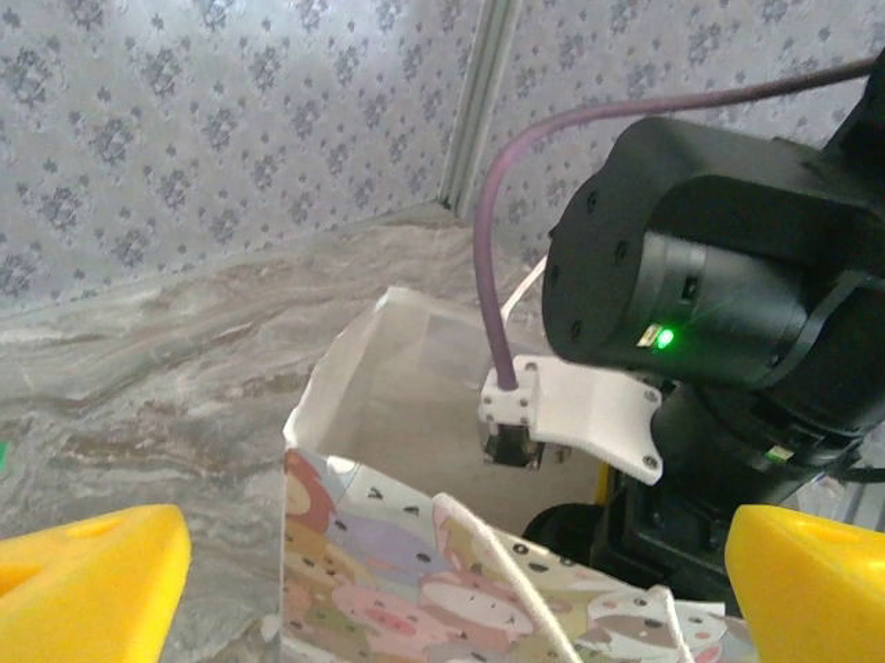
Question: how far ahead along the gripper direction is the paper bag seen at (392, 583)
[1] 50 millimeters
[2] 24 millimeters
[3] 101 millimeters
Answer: 3

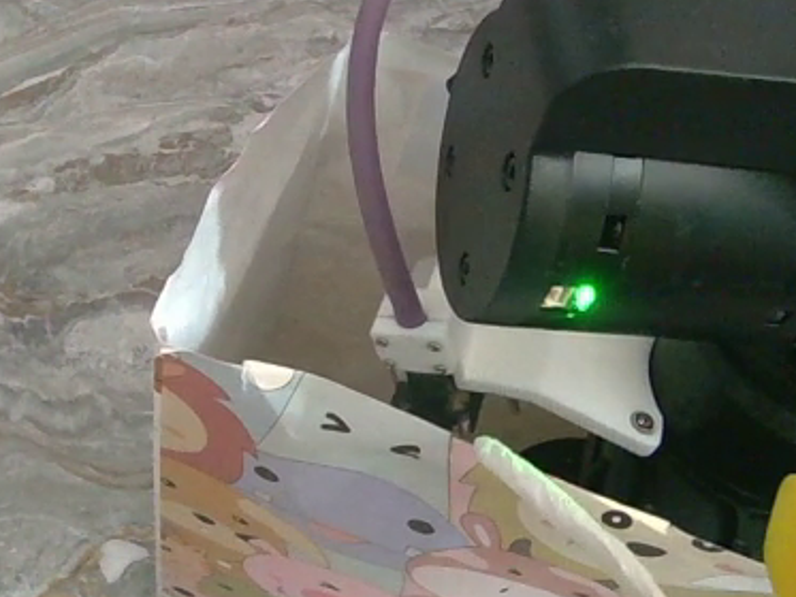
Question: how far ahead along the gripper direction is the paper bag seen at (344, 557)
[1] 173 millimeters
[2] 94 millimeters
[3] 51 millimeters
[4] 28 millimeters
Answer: 2

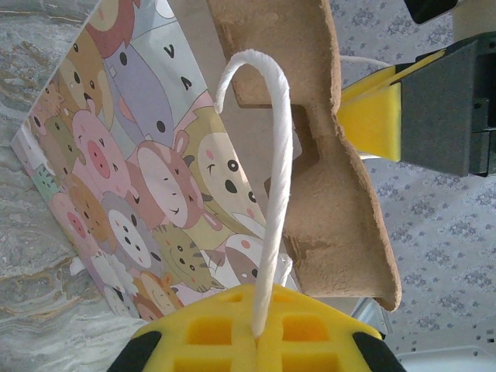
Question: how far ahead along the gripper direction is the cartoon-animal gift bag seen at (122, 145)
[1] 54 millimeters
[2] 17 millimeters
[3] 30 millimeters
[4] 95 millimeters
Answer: 4

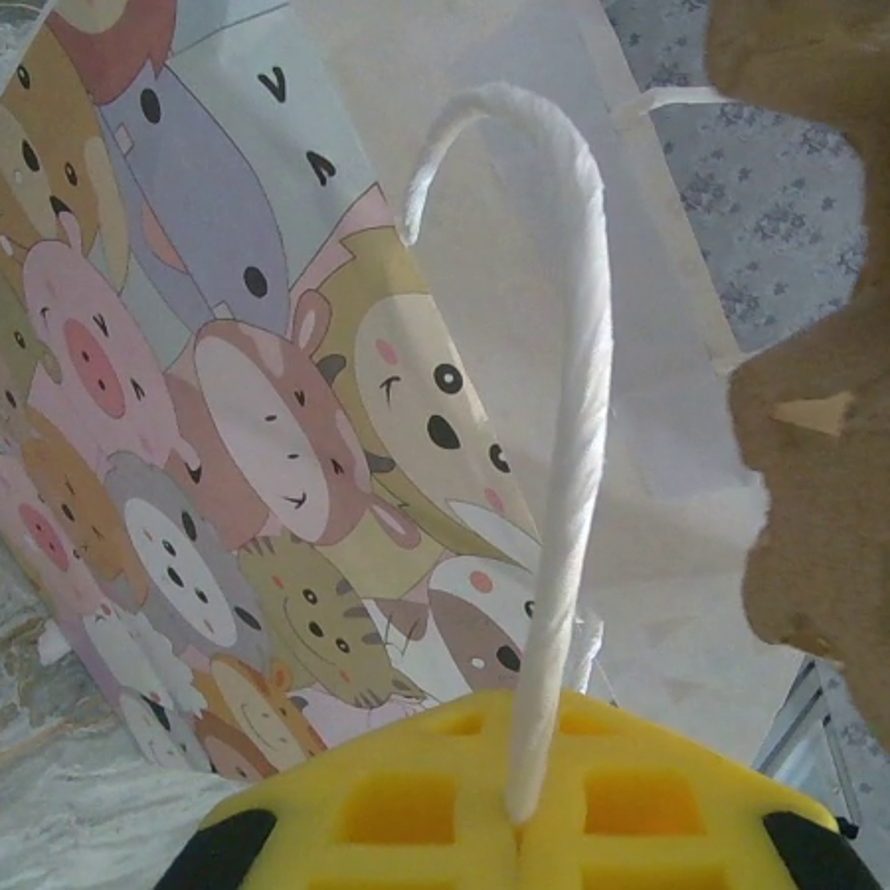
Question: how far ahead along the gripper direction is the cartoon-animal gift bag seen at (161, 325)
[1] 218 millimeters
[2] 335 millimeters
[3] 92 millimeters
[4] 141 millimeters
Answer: 3

